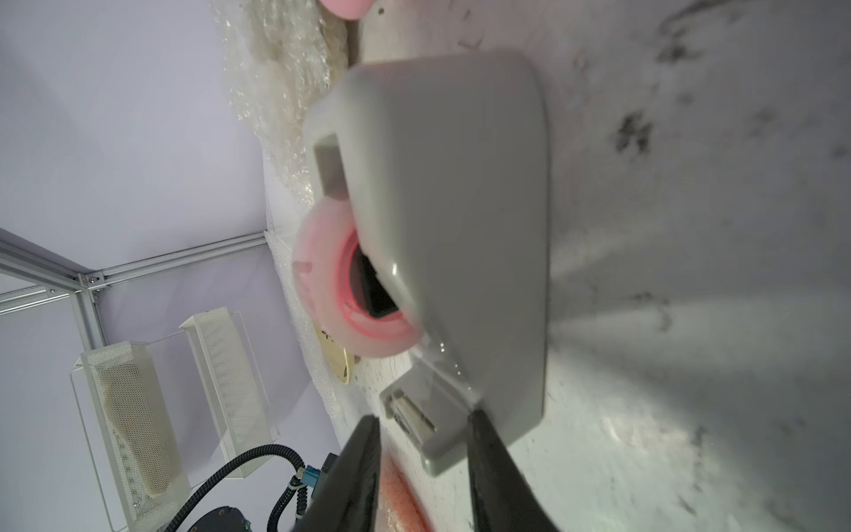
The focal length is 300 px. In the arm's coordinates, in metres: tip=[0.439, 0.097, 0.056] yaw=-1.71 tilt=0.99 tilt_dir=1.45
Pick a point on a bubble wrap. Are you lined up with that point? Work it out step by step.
Bubble wrap: at (285, 47)
Going straight down, the gripper lands at: (440, 420)
Error right in the image ≈ -0.128 m
Error up in the image ≈ 0.107 m
Image right, in the arm's axes = (cos(yaw), sin(yaw)) = (cos(-1.71), sin(-1.71)) = (-0.139, -0.990)
Image up, in the arm's axes = (-sin(yaw), cos(yaw)) = (0.990, -0.139)
Move = error right * image right + error up * image up = -0.128 * (-0.139, -0.990) + 0.107 * (0.990, -0.139) = (0.124, 0.112) m
Goal = tip + move = (0.439, 0.097) + (0.124, 0.112) = (0.563, 0.209) m
Distance to move = sqrt(0.124^2 + 0.112^2) = 0.167 m
Lined up (within 0.02 m)? 0.167 >= 0.02, so no
